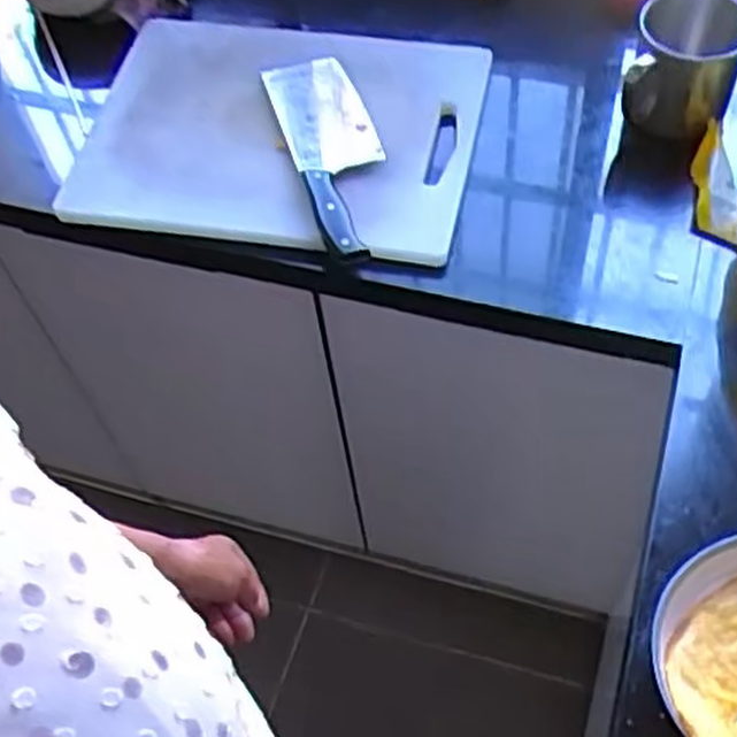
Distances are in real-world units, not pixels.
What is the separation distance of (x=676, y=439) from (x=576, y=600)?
66.1cm

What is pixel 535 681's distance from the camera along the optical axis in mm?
1360

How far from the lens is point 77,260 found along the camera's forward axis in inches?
37.58

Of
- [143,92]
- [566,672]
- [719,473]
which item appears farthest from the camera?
[566,672]

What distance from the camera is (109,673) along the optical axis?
0.221 m

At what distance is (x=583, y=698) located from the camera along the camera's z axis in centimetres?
133.5

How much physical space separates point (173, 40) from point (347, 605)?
0.849m

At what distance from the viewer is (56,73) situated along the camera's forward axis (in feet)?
3.415

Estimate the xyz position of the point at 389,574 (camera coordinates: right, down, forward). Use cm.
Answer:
(3.4, 33.4, 145.3)

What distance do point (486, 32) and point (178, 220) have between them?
1.496 ft

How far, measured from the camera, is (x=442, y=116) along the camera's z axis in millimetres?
927

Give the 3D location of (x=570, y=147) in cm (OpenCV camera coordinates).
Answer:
(20.4, -21.9, 94.0)

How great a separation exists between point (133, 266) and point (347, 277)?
237 millimetres

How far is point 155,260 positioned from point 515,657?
2.781ft

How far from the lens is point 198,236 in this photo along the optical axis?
87.1 centimetres

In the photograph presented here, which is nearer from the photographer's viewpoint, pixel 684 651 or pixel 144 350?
pixel 684 651

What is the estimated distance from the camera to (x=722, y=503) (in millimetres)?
672

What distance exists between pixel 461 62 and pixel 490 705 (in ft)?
2.986

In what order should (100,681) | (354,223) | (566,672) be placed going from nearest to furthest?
(100,681), (354,223), (566,672)

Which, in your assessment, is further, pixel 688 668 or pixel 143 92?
pixel 143 92

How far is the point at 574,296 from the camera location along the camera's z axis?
2.678 ft

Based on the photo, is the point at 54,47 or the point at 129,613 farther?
the point at 54,47

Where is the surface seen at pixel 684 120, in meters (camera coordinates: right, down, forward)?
(0.306, -0.237, 0.901)
